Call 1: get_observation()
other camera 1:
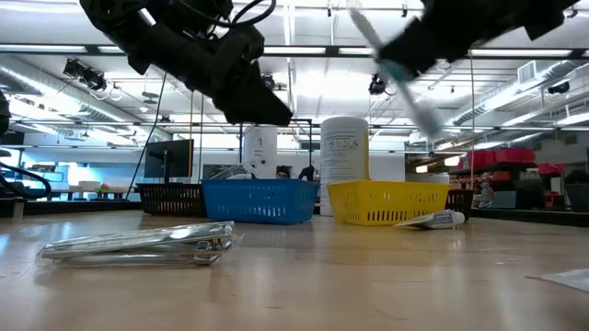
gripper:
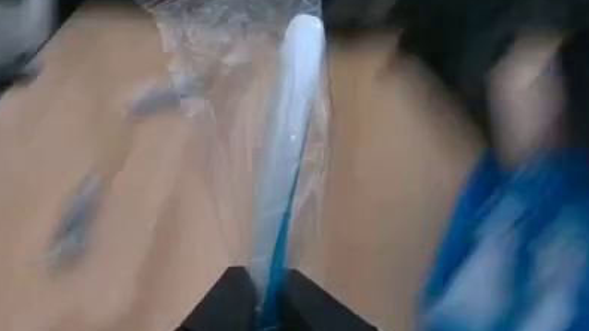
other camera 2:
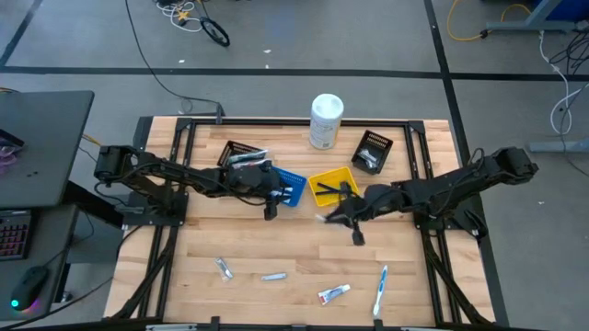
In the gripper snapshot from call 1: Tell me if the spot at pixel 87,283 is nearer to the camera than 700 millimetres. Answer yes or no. yes
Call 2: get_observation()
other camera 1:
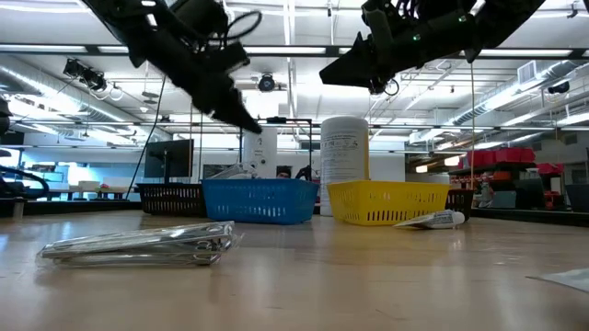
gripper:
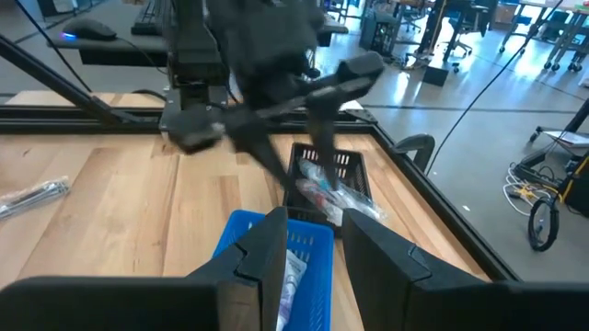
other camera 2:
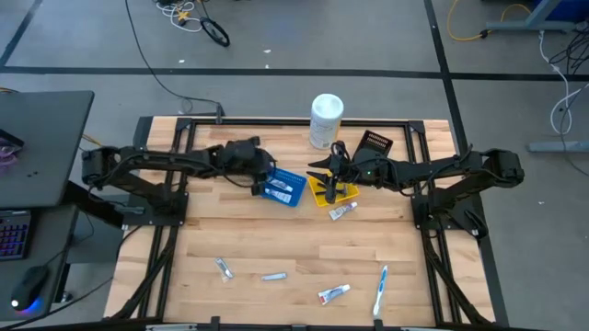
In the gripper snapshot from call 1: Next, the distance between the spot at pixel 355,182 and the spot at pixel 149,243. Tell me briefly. Roughly 167 millimetres in a straight line.
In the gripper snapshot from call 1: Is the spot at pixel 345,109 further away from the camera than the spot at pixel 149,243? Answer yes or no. yes
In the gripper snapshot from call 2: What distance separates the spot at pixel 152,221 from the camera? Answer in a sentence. The depth is 378 millimetres.
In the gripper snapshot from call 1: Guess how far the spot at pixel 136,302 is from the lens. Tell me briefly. 289 millimetres, roughly.
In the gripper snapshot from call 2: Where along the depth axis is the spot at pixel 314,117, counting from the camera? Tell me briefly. 251 millimetres from the camera.
